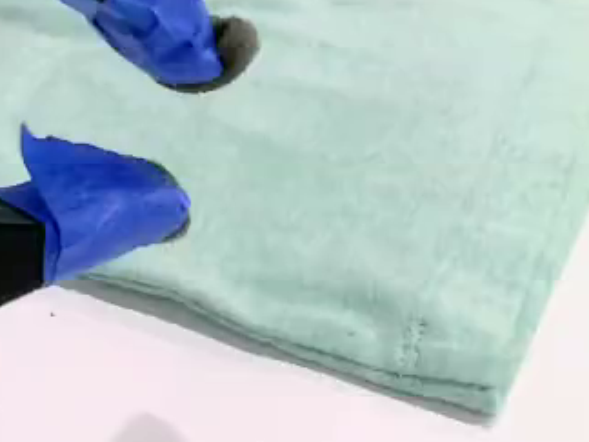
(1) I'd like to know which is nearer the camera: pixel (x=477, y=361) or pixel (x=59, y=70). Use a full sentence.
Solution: In this photo, of pixel (x=477, y=361) and pixel (x=59, y=70), the one closer to the camera is pixel (x=477, y=361).
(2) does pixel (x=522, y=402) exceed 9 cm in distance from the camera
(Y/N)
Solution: Y
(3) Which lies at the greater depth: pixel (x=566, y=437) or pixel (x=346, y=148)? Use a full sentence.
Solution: Comparing pixel (x=566, y=437) with pixel (x=346, y=148), the object at greater depth is pixel (x=346, y=148).
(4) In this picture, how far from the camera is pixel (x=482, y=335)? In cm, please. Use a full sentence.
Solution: Pixel (x=482, y=335) is at a depth of 23.8 cm.
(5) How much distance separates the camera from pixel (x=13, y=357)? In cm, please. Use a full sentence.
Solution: Pixel (x=13, y=357) lies at roughly 23.9 cm from the camera.
